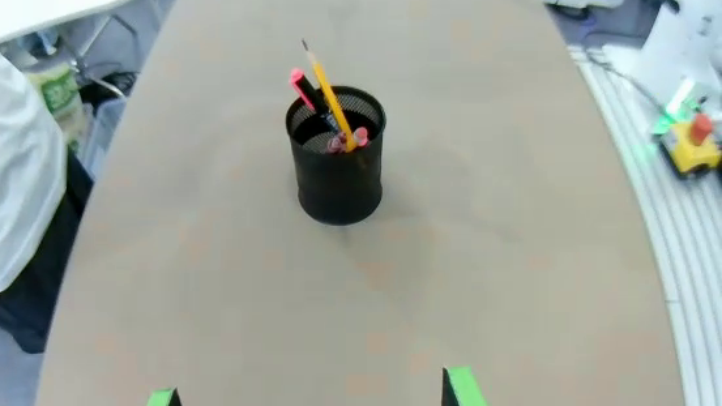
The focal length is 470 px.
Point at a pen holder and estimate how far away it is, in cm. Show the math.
Pixel: (340, 187)
Opposite edges: (293, 156), (380, 156)
Span in the image = 380 - 293 = 87 px
True span: about 7.2 cm
Distance = focal length * true span / span in the image = 470 * 7.2 / 87 = 38.9 cm
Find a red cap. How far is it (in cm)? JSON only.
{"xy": [703, 128], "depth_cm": 51.8}
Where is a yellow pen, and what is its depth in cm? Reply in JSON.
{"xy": [328, 93], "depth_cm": 37.0}
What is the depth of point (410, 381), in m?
0.367
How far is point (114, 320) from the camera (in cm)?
42.0
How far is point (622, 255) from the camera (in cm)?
39.7
